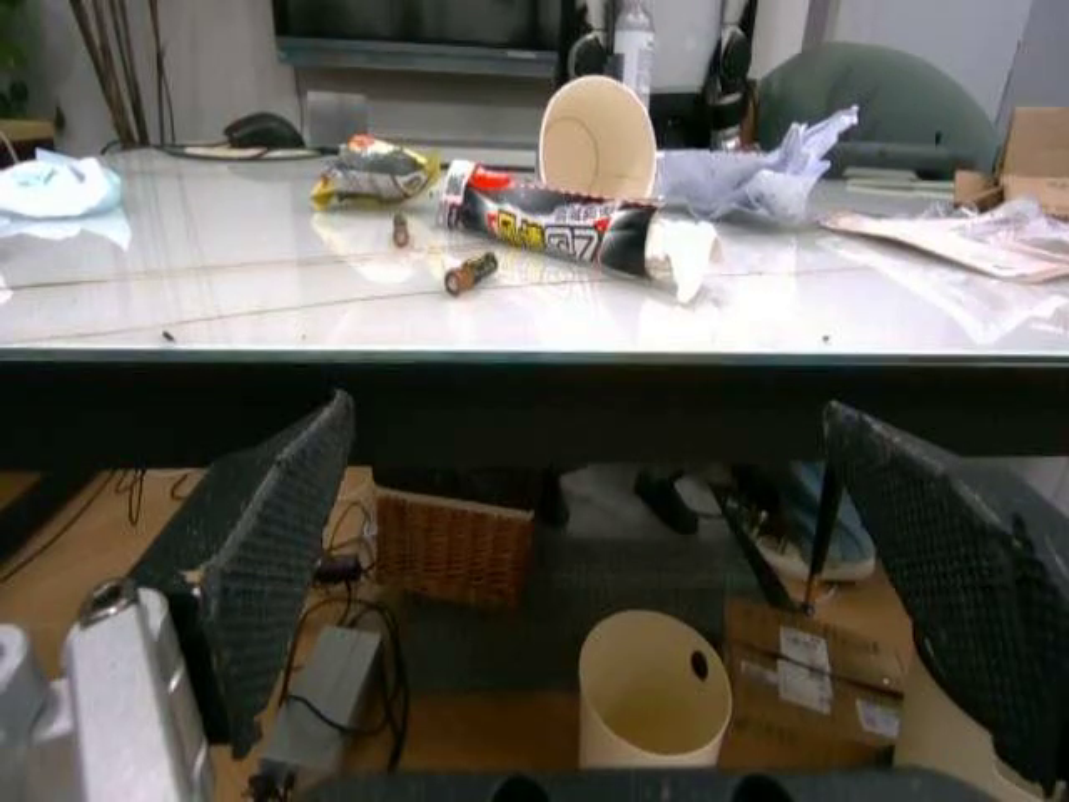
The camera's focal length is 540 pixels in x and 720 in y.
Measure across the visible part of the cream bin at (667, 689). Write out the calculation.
True size ~ 23.1 cm
Edges: (580, 689), (730, 689)
Size in the image = 730 - 580 = 150 px
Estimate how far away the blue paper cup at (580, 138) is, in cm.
41.3
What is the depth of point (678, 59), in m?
1.018
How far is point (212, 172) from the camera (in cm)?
57.9
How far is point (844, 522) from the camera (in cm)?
134.1
